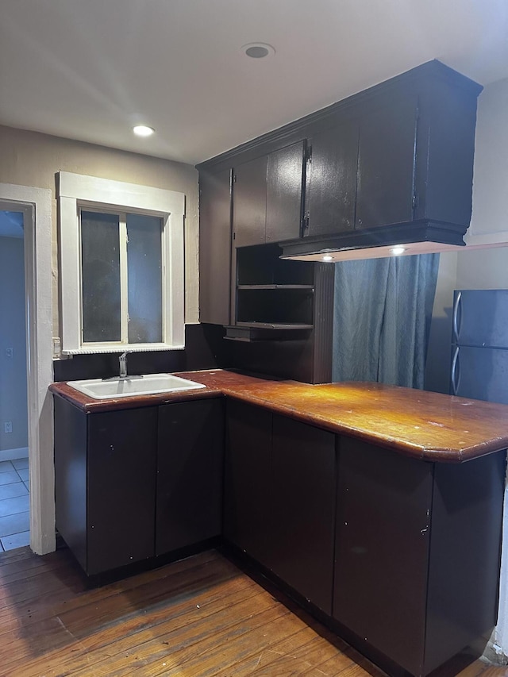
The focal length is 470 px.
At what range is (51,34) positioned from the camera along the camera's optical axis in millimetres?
1594

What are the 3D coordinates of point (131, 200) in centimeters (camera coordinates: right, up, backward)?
(-74, 83, -281)

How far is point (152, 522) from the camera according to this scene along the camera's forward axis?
238 cm

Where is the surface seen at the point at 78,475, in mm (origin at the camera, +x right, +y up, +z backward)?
(-854, -670, -2273)

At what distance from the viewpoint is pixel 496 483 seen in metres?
1.80

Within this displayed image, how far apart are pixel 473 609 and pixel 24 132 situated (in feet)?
9.97

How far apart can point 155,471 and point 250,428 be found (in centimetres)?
53

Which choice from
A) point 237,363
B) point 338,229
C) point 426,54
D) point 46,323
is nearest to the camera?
point 426,54

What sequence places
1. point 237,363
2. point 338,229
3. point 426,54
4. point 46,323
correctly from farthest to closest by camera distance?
point 237,363 > point 46,323 > point 338,229 > point 426,54

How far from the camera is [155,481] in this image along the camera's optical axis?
2.38 metres

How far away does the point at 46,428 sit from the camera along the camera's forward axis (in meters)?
2.63

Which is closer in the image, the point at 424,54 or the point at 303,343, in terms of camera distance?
the point at 424,54

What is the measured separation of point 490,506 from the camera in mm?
1783

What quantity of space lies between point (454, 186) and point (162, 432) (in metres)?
1.75

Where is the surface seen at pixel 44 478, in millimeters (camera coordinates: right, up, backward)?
(-1188, -790, -2635)

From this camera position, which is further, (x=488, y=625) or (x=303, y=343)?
(x=303, y=343)

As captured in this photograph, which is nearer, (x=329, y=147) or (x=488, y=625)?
(x=488, y=625)

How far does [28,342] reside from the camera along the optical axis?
264cm

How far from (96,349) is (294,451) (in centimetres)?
138

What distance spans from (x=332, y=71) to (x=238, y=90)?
0.41 metres

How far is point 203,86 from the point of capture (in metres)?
1.96

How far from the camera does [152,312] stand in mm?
3055

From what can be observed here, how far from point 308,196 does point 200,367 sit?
142 cm
